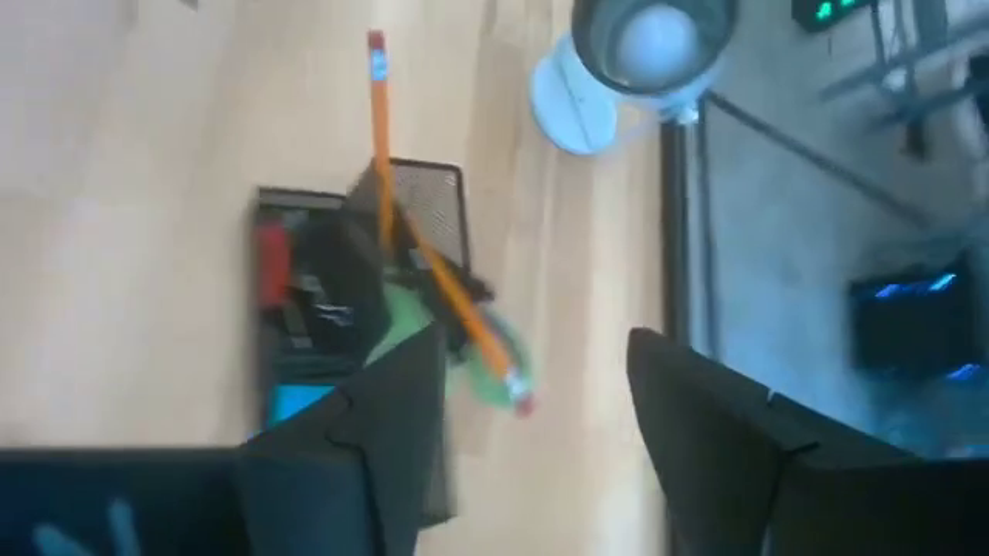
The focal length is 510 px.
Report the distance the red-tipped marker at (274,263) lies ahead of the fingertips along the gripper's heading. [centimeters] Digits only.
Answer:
17.7
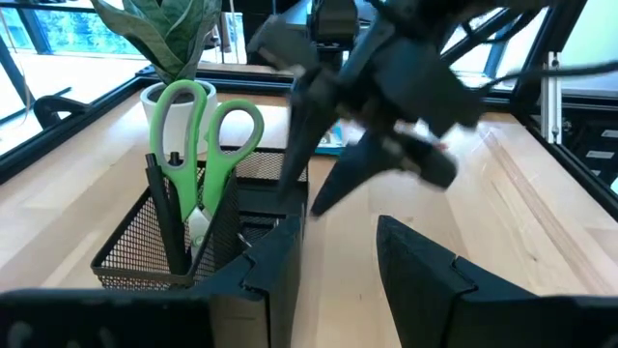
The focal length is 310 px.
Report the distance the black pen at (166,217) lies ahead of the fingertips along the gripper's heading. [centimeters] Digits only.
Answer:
8.5
